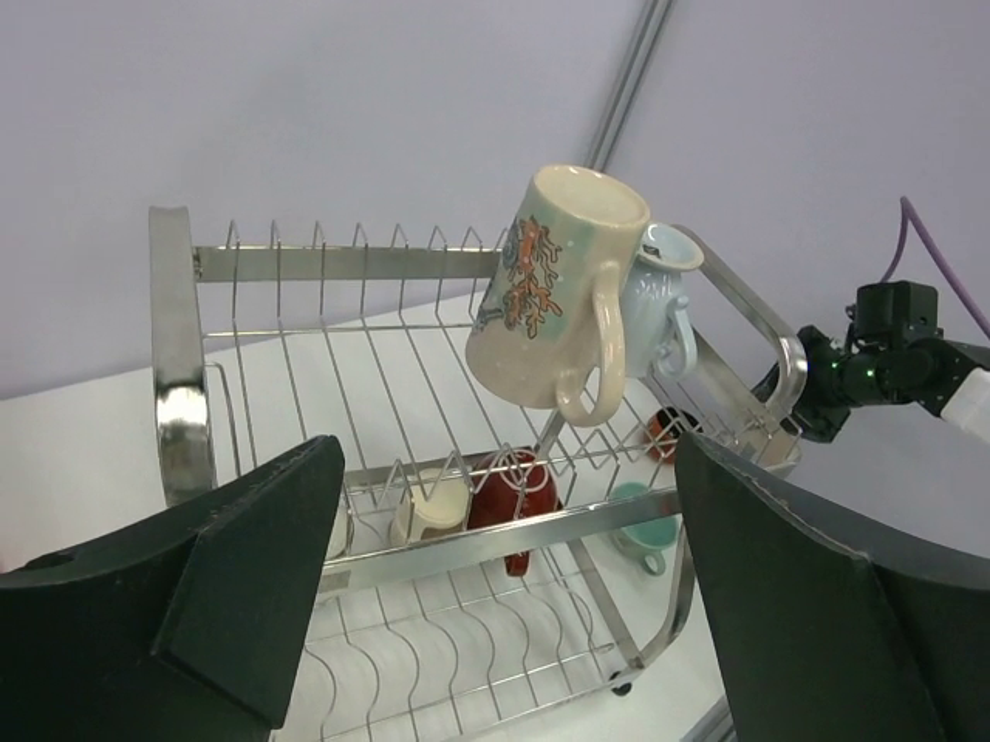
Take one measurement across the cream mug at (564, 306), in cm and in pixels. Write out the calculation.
Real size ≈ 15.5 cm
Edge pixels: (533, 407), (606, 175)
Size in the image = √((606 - 533)² + (407 - 175)²) = 243 px
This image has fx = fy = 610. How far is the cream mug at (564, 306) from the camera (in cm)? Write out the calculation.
Depth = focal length · real size / size in the image = 610 · 15.5 / 243 = 38.9 cm
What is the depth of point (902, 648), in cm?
6.3
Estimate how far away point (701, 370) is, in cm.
47.8
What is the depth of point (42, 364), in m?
0.694
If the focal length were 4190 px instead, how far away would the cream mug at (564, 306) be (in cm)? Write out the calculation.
Depth = focal length · real size / size in the image = 4190 · 15.5 / 243 = 267.3 cm
